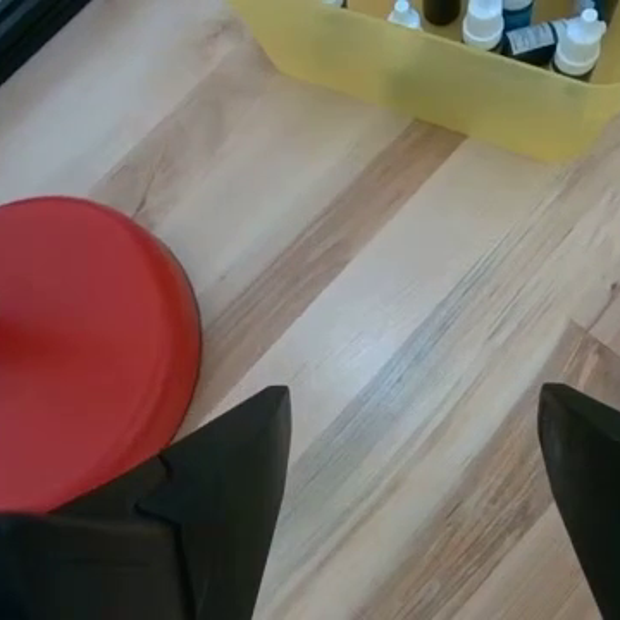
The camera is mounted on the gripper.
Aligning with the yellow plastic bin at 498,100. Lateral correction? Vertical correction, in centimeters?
Right: 4.2 cm; up: 6.0 cm.
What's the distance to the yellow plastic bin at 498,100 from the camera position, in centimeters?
22.2 cm.
